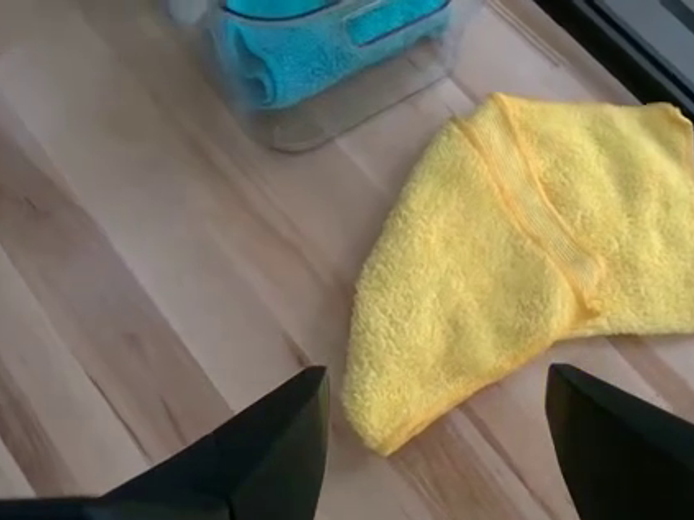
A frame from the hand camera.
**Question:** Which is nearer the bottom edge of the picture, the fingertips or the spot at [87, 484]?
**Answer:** The spot at [87, 484] is closer to the bottom edge than the fingertips.

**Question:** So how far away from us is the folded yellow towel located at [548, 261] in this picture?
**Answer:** The depth is 28.4 cm.

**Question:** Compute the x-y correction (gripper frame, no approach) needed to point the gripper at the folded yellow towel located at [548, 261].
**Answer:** Move 7.2 cm to the right and 2.6 cm down.

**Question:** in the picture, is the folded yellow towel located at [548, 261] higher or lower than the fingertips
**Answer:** The folded yellow towel located at [548, 261] is higher in the picture.

